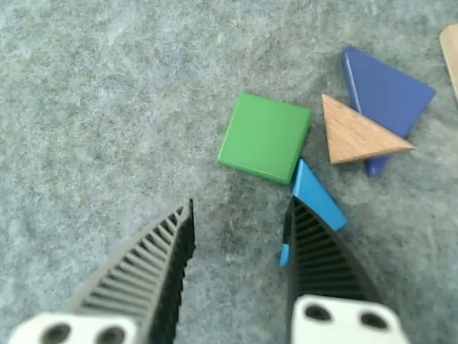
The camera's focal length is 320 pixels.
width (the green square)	0.03 metres.
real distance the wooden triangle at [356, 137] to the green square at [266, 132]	0.04 metres.
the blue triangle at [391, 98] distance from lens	0.14 metres.
